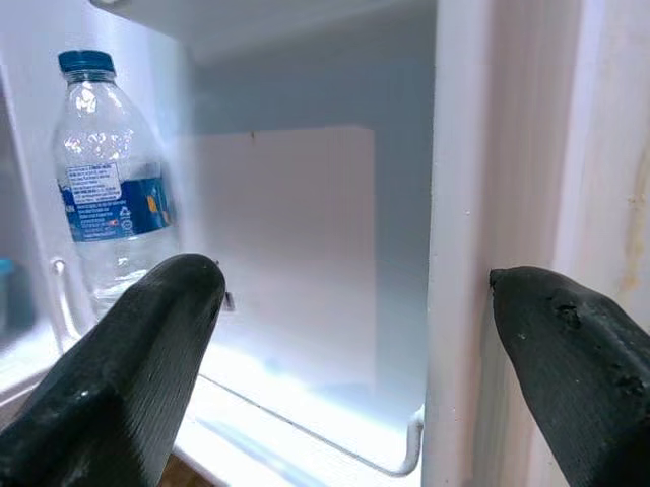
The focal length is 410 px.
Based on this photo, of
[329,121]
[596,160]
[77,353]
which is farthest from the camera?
[329,121]

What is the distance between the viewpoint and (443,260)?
0.330 feet

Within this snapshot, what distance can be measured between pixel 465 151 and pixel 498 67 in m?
0.019

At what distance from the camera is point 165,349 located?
0.224 feet

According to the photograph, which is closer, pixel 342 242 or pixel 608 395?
pixel 608 395

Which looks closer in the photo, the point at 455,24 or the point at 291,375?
the point at 455,24

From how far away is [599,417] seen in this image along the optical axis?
64 millimetres

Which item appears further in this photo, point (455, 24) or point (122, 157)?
point (122, 157)

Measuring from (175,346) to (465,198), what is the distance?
0.070m

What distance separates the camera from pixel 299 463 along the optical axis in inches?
8.03

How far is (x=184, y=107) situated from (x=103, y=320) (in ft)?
0.751

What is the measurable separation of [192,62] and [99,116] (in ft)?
0.210

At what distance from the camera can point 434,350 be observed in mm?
108

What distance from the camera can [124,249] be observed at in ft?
0.815

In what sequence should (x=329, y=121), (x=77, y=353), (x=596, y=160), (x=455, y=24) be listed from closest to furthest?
(x=77, y=353) → (x=455, y=24) → (x=596, y=160) → (x=329, y=121)

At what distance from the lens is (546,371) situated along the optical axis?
0.256ft

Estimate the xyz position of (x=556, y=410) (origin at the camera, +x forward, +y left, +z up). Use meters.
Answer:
(0.075, -0.042, -0.032)

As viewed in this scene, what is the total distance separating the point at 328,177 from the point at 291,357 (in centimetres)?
10.8

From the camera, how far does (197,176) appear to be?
0.274 meters

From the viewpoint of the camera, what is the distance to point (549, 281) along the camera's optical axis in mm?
81

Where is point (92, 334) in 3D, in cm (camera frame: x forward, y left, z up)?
(6.3, 3.6, -1.5)

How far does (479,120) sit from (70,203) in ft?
0.769

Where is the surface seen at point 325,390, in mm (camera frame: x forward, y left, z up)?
(228, 0, -84)
